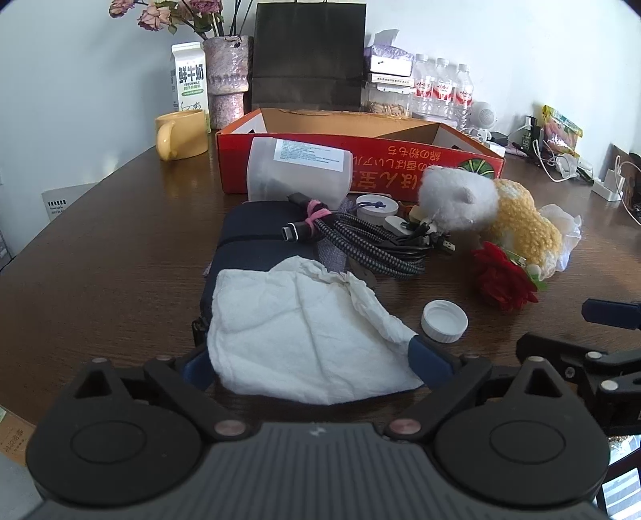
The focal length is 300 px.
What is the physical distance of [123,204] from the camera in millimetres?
314

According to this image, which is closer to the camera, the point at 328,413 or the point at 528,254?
the point at 328,413

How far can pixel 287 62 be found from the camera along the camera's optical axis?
55.6 centimetres

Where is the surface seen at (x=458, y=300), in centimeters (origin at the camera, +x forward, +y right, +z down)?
(19.6, 9.9, 2.4)

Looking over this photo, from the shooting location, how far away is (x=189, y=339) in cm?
16.3

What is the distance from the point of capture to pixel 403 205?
31.4cm

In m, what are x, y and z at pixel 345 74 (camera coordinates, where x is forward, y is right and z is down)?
(0.566, 0.061, -0.430)

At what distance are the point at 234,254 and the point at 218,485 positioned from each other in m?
0.149

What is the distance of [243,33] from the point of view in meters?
0.569

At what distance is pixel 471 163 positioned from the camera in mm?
285

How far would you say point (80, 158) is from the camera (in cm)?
73.8

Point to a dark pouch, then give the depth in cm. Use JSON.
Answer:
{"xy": [256, 244], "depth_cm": 18.1}

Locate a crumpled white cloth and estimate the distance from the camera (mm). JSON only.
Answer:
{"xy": [304, 336], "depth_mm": 119}

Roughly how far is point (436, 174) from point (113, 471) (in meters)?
0.242

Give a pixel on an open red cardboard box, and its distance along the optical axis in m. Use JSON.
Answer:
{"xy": [361, 160], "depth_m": 0.291}

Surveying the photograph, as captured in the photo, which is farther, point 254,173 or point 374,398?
point 254,173

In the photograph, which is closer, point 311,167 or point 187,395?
point 187,395

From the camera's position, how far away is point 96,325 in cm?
16.3

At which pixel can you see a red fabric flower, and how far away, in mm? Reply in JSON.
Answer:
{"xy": [503, 281], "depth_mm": 169}

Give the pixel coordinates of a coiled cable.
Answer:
(361, 244)

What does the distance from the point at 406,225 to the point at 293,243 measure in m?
0.115

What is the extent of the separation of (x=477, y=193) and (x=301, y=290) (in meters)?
0.158

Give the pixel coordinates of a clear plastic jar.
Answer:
[299,168]
